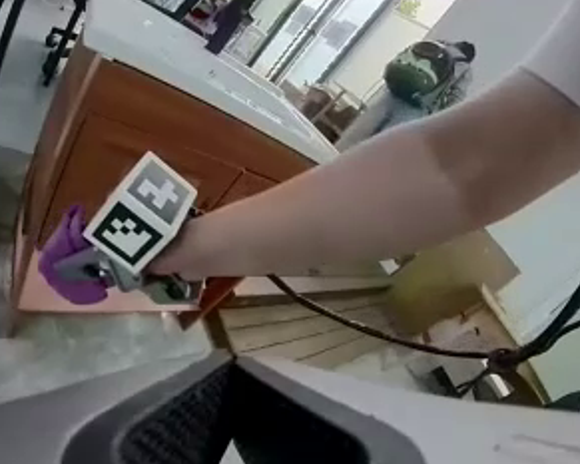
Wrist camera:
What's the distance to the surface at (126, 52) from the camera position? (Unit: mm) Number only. 276
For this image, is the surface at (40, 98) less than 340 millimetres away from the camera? No.
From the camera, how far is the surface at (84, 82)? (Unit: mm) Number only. 281
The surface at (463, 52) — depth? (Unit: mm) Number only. 1699
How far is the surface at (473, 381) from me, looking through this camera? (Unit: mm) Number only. 2054
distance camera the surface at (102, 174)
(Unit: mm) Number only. 381
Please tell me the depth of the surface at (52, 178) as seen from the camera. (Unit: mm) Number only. 336
